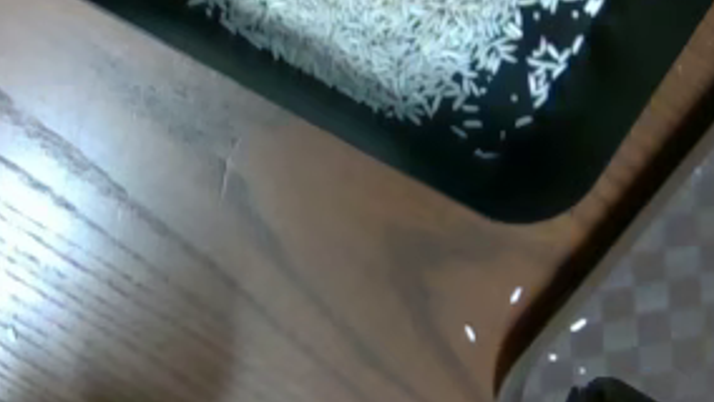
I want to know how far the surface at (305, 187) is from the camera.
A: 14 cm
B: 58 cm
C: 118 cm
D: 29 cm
D
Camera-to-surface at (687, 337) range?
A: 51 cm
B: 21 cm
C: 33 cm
C
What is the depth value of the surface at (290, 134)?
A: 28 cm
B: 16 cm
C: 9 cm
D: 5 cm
A
